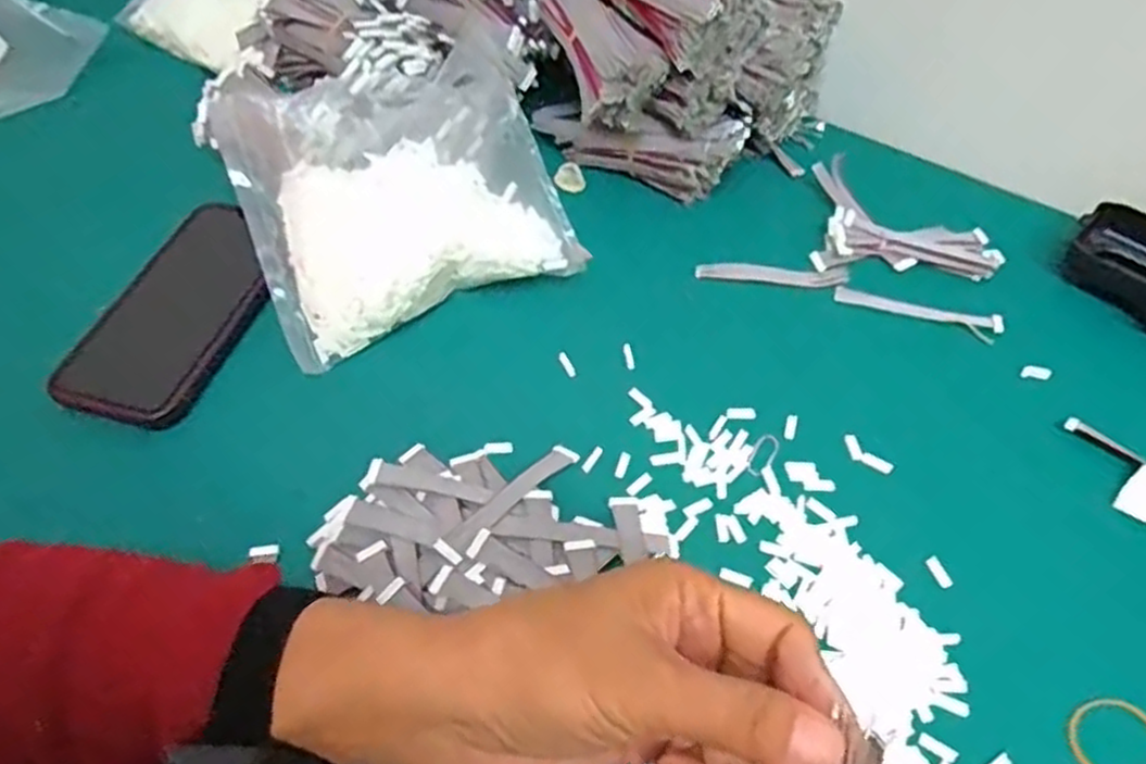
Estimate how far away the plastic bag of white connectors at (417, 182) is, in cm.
45.0
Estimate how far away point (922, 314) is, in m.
0.439
